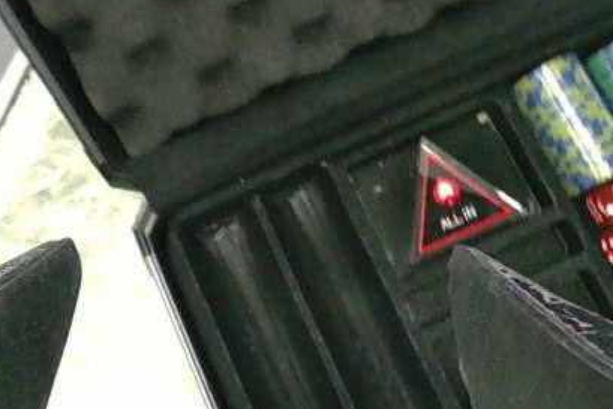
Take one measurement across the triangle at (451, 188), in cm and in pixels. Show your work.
Actual size ~ 5.5 cm
Opposite edges: (432, 142), (471, 235)
Size in the image = sqrt((471 - 432)**2 + (235 - 142)**2) = 101 px
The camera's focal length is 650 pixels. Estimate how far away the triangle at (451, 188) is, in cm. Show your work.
Depth = focal length * actual size / size in the image = 650 * 5.5 / 101 = 35.4 cm
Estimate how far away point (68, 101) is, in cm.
28.3
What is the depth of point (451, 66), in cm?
33.1
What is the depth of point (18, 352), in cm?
11.7
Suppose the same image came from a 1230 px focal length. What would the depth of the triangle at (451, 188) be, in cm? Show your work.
Depth = focal length * actual size / size in the image = 1230 * 5.5 / 101 = 67.0 cm
